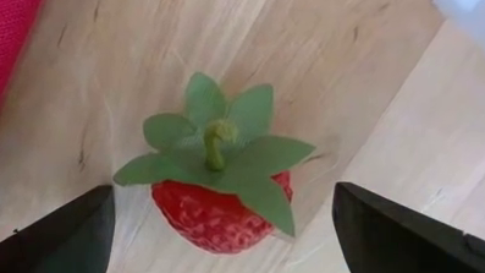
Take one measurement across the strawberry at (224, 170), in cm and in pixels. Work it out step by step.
Real size ≈ 3.5 cm
Edge pixels: (176, 231), (272, 112)
Size in the image = √((272 − 176)² + (231 − 112)²) = 153 px
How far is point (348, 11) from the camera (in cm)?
10.1
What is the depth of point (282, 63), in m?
0.103
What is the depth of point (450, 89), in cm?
11.3
